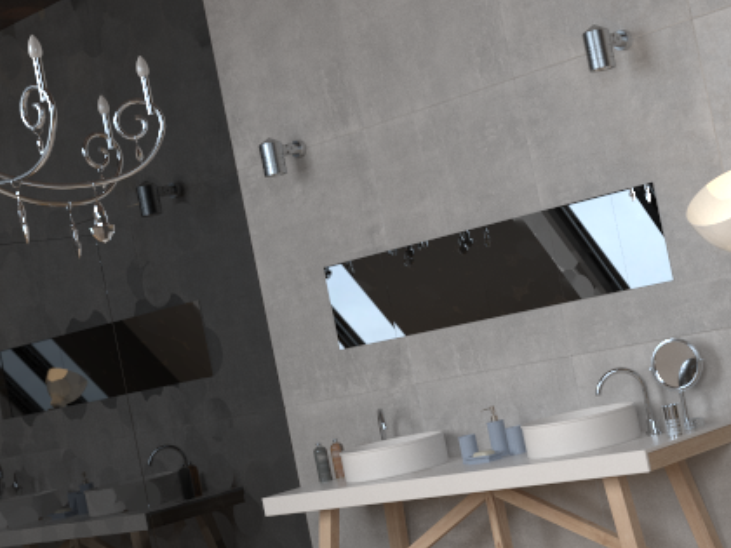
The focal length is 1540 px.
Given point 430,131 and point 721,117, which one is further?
point 430,131

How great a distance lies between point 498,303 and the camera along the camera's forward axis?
630 centimetres

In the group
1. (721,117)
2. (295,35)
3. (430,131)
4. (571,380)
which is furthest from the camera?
(295,35)

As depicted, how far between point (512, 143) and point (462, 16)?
0.57 m

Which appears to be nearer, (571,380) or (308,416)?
(571,380)

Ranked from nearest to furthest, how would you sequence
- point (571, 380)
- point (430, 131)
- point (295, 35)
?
point (571, 380)
point (430, 131)
point (295, 35)

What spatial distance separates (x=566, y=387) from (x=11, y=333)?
2233 mm

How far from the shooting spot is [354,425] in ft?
22.9

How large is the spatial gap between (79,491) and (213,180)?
1595 millimetres

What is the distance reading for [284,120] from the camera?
709 centimetres

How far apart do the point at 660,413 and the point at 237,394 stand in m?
2.15

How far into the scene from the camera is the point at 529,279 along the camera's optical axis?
6172 millimetres

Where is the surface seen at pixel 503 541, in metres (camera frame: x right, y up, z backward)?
(0.54, -1.06, -6.07)

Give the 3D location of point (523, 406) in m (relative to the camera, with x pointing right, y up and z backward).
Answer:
(0.64, -0.54, -6.28)

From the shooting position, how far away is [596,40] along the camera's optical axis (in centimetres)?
556

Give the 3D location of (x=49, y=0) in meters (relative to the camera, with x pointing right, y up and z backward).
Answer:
(-1.34, 1.17, -6.81)

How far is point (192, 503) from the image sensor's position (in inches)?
270

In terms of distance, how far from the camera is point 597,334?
597 cm

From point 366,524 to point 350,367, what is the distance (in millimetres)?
711

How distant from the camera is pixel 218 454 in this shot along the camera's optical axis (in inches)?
276

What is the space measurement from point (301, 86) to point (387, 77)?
531 mm

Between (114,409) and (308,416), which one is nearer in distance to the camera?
(114,409)

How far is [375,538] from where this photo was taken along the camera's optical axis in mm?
6970
